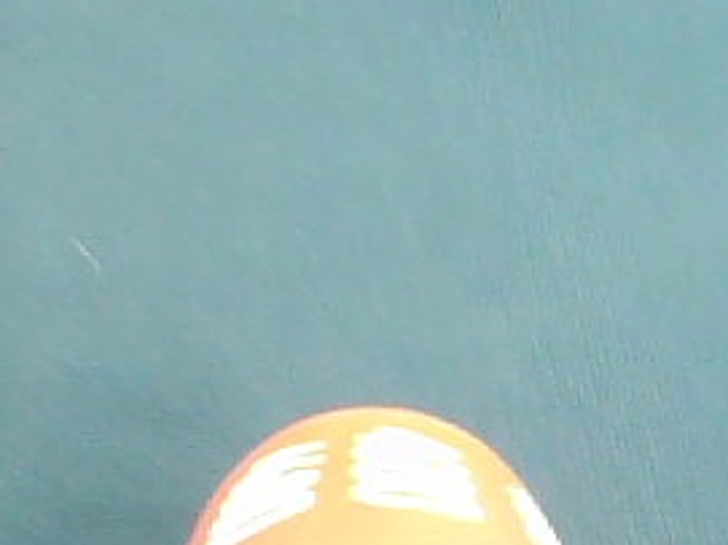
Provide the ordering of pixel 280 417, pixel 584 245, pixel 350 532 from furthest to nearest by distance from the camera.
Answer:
pixel 584 245 → pixel 280 417 → pixel 350 532

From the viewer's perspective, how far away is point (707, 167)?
37.6cm

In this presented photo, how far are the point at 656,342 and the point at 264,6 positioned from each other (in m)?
0.151

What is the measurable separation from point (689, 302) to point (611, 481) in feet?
0.198

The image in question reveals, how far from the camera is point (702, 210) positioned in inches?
14.44

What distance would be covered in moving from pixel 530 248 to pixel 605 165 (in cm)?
3.9

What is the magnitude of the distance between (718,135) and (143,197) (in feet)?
0.540

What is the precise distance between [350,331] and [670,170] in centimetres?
10.9

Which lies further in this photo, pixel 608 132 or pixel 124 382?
pixel 608 132

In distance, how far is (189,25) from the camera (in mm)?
384

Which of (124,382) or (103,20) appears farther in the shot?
(103,20)

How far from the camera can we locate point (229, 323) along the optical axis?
0.324 m

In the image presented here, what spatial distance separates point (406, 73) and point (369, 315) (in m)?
0.086

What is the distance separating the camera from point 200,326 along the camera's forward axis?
32.3 centimetres

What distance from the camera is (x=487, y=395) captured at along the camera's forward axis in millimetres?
322

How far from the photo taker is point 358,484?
12.3cm

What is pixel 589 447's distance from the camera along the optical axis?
0.317 meters

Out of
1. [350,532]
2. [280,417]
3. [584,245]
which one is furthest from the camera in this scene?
[584,245]

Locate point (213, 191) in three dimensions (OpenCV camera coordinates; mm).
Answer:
(-40, -21, 349)

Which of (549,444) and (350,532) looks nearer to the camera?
(350,532)

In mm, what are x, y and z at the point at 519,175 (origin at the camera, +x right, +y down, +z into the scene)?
(42, -26, 366)

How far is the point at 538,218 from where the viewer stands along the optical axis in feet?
1.172

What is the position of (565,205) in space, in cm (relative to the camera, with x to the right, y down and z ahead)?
(5.4, -1.8, 36.2)
